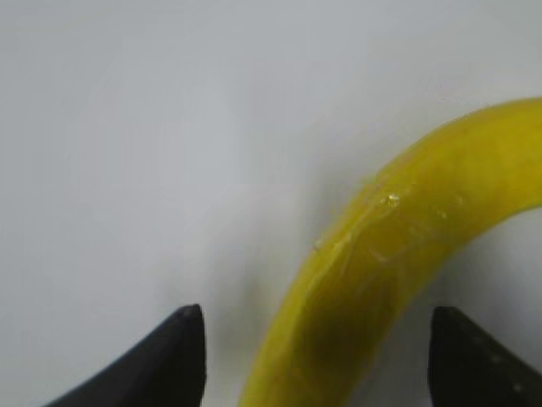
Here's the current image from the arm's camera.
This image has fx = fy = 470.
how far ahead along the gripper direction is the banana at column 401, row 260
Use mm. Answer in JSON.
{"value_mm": 26}

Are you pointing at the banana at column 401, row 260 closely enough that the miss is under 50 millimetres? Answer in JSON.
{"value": true}

